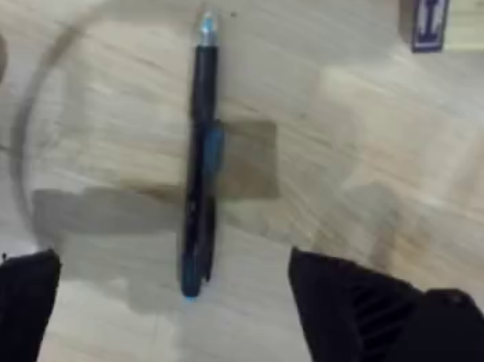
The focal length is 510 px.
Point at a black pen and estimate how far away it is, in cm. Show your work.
Position in the image: (206, 143)
Opposite edges: (196, 296), (213, 12)
Apparent size = sqrt((213 - 196)**2 + (296 - 12)**2) = 285 px
Real size ~ 14.2 cm
Depth = focal length * real size / apparent size = 510 * 14.2 / 285 = 25.4 cm
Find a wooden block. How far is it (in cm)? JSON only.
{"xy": [458, 18], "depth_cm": 20.9}
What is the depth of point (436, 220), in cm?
26.7
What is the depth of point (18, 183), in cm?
26.0
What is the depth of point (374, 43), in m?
0.240
